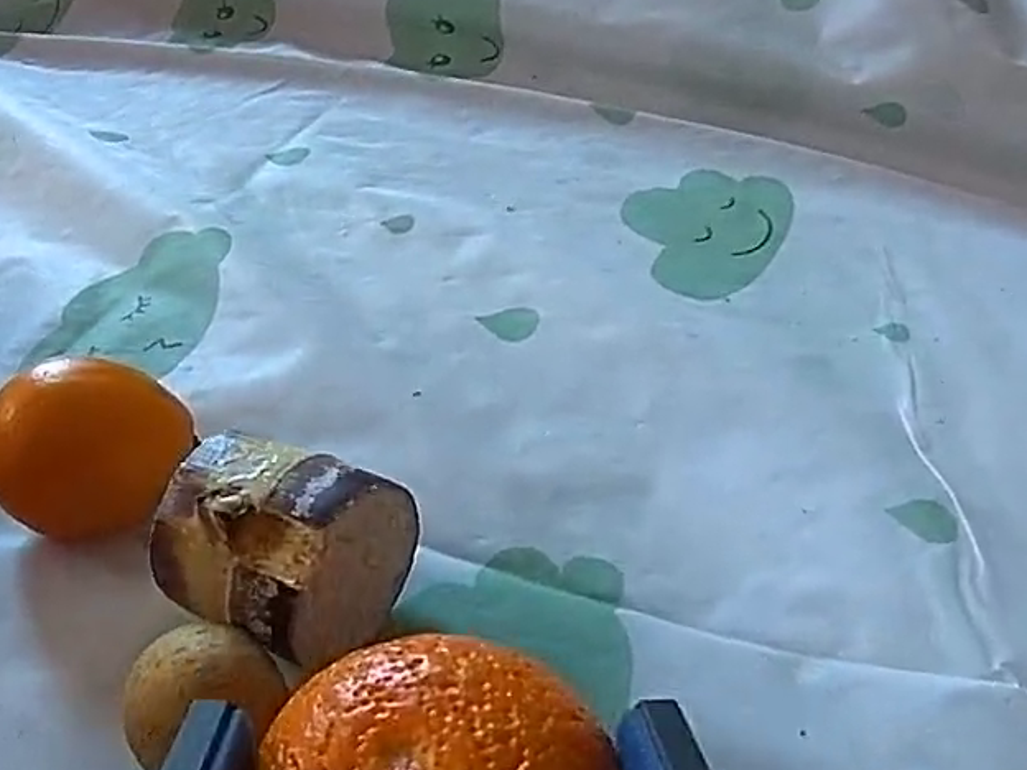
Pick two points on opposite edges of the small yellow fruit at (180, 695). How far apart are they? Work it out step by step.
True size ≈ 2.3 cm
Edge pixels: (124, 716), (276, 661)
Size in the image = sqrt((276 - 124)^2 + (716 - 661)^2) = 162 px
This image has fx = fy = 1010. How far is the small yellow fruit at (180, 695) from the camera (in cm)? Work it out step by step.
Depth = focal length * true size / size in the image = 1010 * 2.3 / 162 = 14.3 cm
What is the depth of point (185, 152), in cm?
29.3
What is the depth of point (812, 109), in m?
0.280
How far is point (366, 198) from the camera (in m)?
0.266
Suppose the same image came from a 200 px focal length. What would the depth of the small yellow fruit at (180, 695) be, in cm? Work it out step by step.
Depth = focal length * true size / size in the image = 200 * 2.3 / 162 = 2.8 cm
